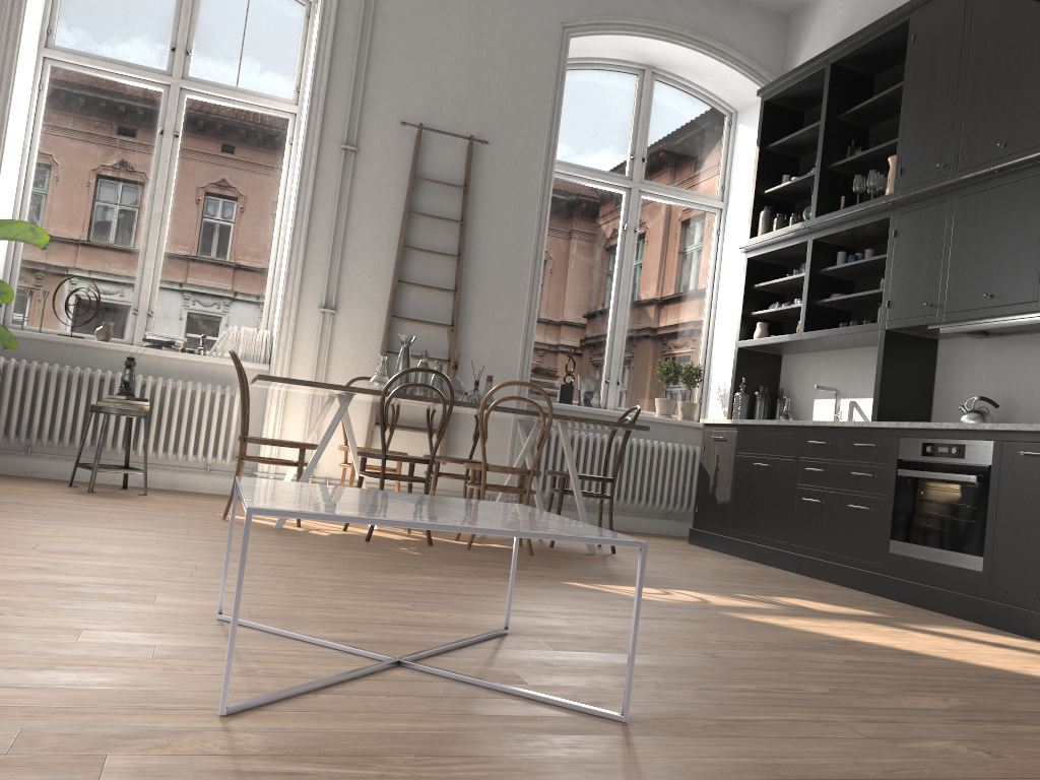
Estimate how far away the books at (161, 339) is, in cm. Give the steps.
Opposite edges: (143, 337), (183, 340)
Physical span ≈ 28.0 cm
Apparent span = √((183 - 143)² + (340 - 337)²) = 40 px
Focal length ≈ 900 px
Depth = focal length × physical span / apparent span = 900 × 28.0 / 40 = 630.0 cm
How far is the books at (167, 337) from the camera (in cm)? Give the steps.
Opposite edges: (144, 336), (186, 338)
Physical span ≈ 29.2 cm
Apparent span = √((186 - 144)² + (338 - 336)²) = 42 px
Depth = focal length × physical span / apparent span = 900 × 29.2 / 42 = 625.7 cm
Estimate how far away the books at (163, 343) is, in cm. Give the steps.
Opposite edges: (143, 342), (183, 345)
Physical span ≈ 28.1 cm
Apparent span = √((183 - 143)² + (345 - 342)²) = 40 px
Depth = focal length × physical span / apparent span = 900 × 28.1 / 40 = 632.2 cm
